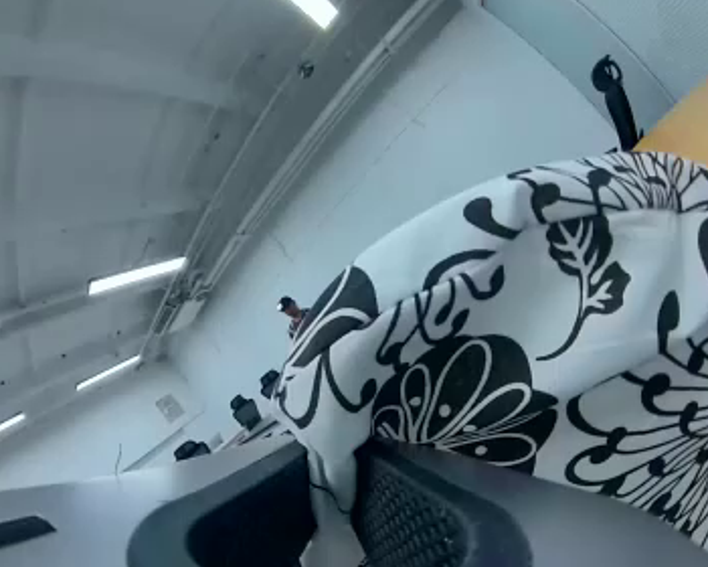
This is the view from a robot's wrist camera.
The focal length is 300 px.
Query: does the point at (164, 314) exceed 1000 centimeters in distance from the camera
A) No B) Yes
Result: A
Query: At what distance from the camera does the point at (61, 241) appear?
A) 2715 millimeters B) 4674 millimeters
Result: A
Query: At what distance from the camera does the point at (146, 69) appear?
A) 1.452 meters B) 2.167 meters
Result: B
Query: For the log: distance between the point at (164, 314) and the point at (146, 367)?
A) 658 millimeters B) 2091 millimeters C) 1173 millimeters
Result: B
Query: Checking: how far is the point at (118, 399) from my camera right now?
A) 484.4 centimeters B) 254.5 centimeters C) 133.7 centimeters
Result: A
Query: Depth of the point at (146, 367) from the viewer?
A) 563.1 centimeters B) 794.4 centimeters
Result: A
